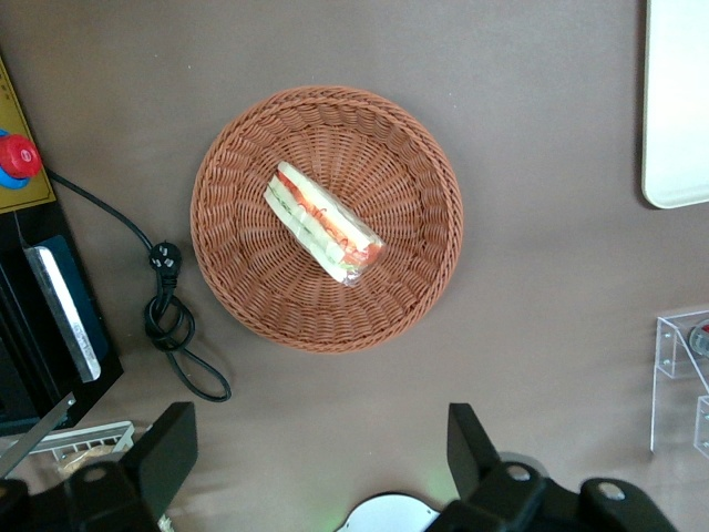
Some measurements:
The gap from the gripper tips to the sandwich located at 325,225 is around 271 millimetres.
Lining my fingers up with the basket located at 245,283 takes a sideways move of 120 millimetres left.
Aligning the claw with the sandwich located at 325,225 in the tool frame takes 18 millimetres left and 54 millimetres up.
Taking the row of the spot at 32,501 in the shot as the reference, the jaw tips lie above it.
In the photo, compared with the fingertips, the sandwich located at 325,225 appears higher.
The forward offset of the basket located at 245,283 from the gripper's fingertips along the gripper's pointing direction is 354 millimetres.
